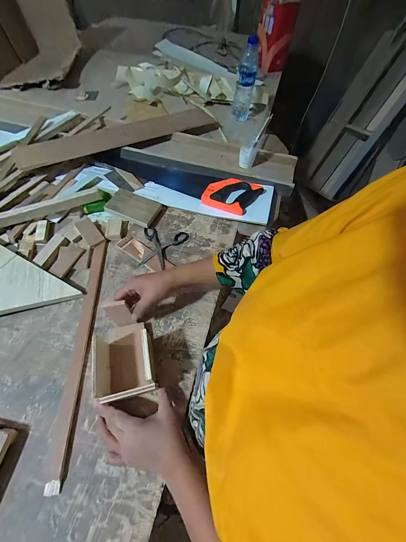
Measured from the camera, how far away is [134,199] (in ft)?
2.026

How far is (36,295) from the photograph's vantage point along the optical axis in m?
0.467

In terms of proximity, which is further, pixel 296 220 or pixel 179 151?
pixel 296 220

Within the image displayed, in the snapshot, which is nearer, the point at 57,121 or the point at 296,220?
the point at 57,121

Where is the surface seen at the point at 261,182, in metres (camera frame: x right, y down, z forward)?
(0.171, -0.260, 0.669)

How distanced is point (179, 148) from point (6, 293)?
0.626 metres

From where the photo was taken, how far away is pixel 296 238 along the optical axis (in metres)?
0.312

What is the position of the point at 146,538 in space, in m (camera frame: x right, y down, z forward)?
(-0.079, 0.372, 0.315)

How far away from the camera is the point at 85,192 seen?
0.578 m

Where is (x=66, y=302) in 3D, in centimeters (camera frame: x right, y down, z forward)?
(-29.2, 6.8, 48.5)

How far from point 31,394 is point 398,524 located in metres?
0.496

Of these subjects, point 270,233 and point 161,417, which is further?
point 270,233

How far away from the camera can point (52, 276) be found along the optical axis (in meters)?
0.485

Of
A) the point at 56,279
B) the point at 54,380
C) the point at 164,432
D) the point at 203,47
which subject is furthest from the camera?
the point at 203,47

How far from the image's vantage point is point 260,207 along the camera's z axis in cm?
72.6

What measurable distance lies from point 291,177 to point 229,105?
0.461 m

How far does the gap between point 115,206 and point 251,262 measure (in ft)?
1.333

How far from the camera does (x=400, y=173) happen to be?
21.5 centimetres

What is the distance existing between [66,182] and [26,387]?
547 mm

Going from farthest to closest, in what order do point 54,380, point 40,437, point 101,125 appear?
point 101,125 > point 54,380 > point 40,437

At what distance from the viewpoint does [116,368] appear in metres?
0.404

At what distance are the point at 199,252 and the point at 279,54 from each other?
110.7 centimetres

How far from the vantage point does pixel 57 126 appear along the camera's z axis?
0.750m
